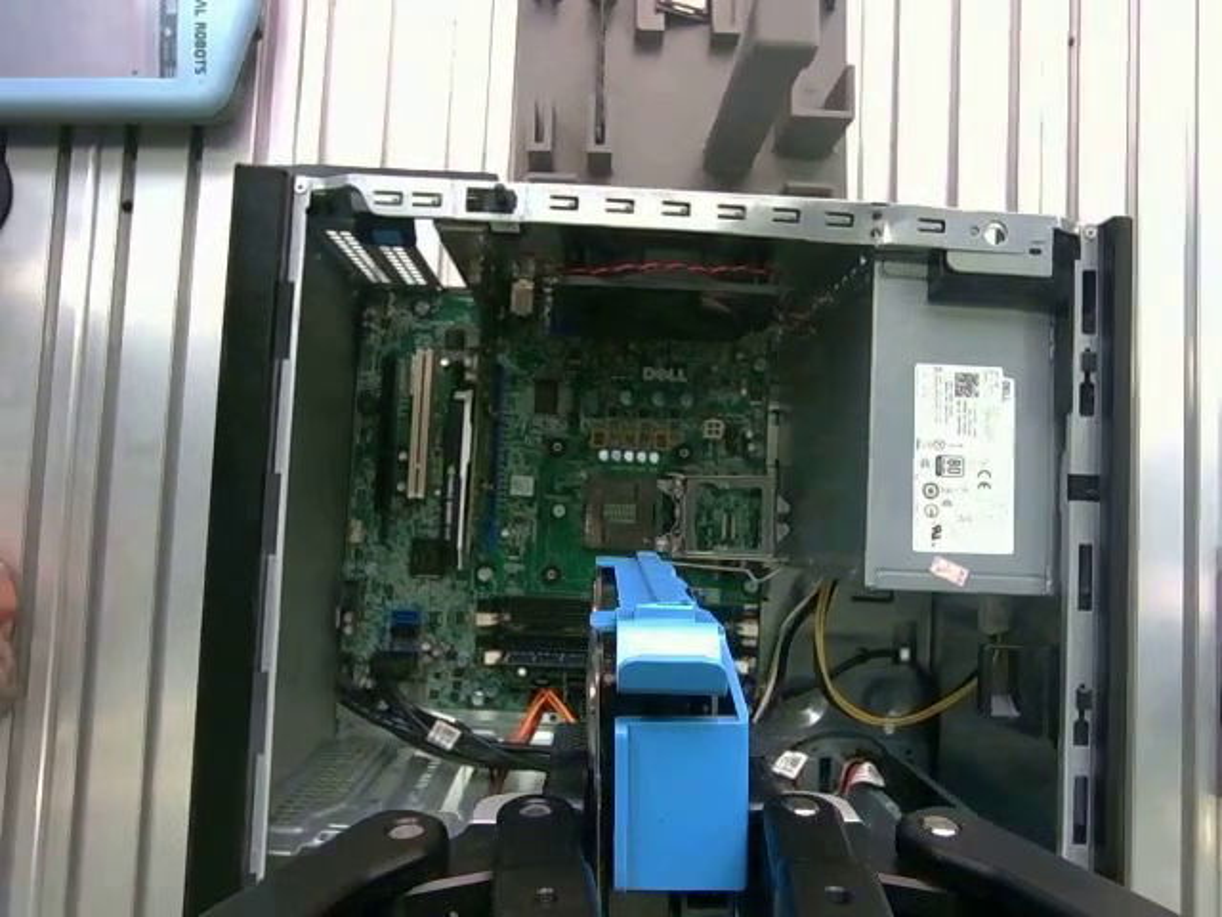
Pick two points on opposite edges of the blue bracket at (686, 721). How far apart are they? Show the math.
Physical size ≈ 2.1 cm
Opposite edges: (614, 728), (747, 717)
Apparent size = √((747 − 614)² + (728 − 717)²) = 133 px
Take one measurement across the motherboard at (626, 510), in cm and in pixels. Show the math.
Physical size ≈ 24.4 cm
Opposite edges: (352, 490), (775, 522)
Apparent size = √((775 − 352)² + (522 − 490)²) = 424 px
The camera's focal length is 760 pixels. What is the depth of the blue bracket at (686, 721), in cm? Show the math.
Depth = focal length × physical size ÷ apparent size = 760 × 2.1 ÷ 133 = 12.0 cm
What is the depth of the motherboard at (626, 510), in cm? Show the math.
Depth = focal length × physical size ÷ apparent size = 760 × 24.4 ÷ 424 = 43.7 cm
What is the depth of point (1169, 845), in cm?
46.7
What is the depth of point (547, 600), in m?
0.436
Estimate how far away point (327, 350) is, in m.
0.391
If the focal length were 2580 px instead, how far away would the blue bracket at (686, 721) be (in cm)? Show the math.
Depth = focal length × physical size ÷ apparent size = 2580 × 2.1 ÷ 133 = 40.7 cm
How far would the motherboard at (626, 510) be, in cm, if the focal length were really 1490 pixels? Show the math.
Depth = focal length × physical size ÷ apparent size = 1490 × 24.4 ÷ 424 = 85.7 cm
